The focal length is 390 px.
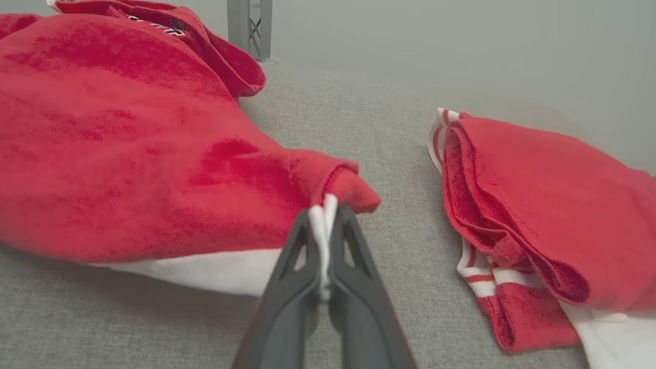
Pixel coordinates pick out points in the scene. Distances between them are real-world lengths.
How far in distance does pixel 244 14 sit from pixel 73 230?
58.2 centimetres

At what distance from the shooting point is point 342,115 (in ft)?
1.032

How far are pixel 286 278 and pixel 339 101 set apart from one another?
0.270 metres

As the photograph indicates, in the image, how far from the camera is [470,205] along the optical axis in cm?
21.7

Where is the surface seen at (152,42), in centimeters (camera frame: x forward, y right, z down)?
(18.5, -8.5, -6.8)

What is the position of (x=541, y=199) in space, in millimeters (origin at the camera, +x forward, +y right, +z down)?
(210, 114, 8)

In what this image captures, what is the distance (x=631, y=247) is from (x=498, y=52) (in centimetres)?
59.1

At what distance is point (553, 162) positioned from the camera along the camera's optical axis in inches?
8.96

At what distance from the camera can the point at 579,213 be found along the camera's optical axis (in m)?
0.203

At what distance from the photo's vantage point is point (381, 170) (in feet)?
0.842

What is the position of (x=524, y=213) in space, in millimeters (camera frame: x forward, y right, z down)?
(203, 102, 15)

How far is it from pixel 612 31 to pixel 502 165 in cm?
65.1

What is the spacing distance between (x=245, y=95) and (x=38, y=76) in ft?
0.380

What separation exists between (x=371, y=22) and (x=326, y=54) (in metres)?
0.093

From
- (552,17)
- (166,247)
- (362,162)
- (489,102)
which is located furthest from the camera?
(552,17)

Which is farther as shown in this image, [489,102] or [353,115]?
[489,102]

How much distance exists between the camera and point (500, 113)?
0.366 m

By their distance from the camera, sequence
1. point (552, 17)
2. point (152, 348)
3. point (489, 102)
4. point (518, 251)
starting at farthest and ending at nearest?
point (552, 17) → point (489, 102) → point (518, 251) → point (152, 348)

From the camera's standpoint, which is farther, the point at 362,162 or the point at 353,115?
the point at 353,115

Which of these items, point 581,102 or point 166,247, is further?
point 581,102

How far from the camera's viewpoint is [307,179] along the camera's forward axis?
119 millimetres

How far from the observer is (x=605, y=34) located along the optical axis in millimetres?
674

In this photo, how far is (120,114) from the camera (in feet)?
0.489
